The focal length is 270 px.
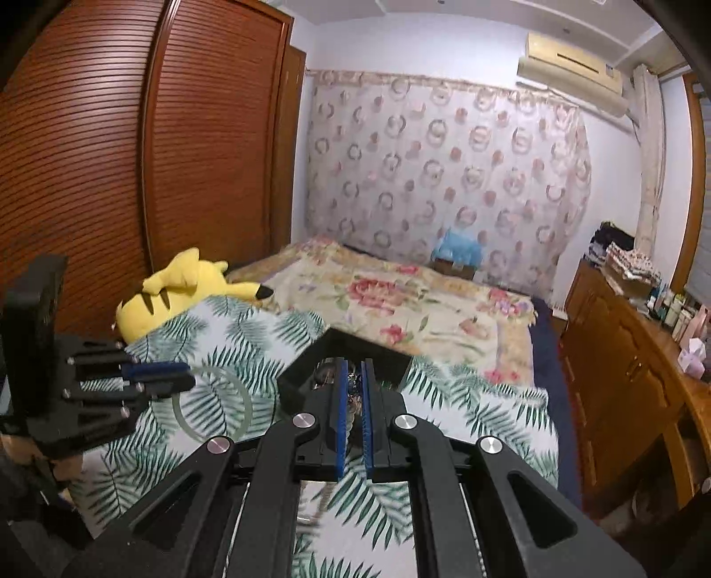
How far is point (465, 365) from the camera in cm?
83.8

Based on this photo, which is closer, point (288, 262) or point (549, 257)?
point (288, 262)

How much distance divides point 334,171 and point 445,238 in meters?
1.063

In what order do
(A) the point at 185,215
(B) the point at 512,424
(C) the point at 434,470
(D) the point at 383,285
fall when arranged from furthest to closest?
(D) the point at 383,285
(A) the point at 185,215
(B) the point at 512,424
(C) the point at 434,470

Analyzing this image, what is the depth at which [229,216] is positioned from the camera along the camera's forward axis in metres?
1.164

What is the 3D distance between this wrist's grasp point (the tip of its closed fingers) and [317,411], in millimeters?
42

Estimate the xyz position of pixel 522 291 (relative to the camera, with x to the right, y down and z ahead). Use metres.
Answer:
(1.295, -0.070, 1.830)

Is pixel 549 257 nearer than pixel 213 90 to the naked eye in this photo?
No

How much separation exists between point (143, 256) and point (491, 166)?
2124 millimetres

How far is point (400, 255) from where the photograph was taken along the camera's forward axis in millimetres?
2205

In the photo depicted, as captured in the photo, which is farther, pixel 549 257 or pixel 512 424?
pixel 549 257

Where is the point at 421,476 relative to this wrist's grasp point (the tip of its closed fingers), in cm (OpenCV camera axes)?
(1.6, 0.7, -7.2)

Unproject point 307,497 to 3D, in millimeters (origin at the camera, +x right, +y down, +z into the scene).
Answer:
(-48, 204, 226)

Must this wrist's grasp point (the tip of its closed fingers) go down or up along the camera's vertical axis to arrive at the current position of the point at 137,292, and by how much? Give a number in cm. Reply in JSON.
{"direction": "up", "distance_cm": 5.8}

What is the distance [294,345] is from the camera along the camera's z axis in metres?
0.436

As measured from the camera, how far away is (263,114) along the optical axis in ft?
3.577

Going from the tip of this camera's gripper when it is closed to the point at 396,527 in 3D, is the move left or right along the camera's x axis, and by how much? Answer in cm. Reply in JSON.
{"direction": "right", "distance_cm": 4.1}

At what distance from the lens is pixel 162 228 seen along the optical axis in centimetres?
83.8

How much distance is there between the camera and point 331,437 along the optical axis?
76mm

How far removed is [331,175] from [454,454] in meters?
2.355

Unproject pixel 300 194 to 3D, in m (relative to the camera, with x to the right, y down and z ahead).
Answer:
(-0.493, -0.958, 2.343)

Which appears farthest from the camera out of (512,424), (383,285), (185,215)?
(383,285)

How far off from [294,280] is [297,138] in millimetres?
1628

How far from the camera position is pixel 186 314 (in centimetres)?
47.2

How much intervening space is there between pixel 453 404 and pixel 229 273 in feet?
3.353

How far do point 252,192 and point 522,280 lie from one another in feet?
6.296

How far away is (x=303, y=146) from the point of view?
212.5cm
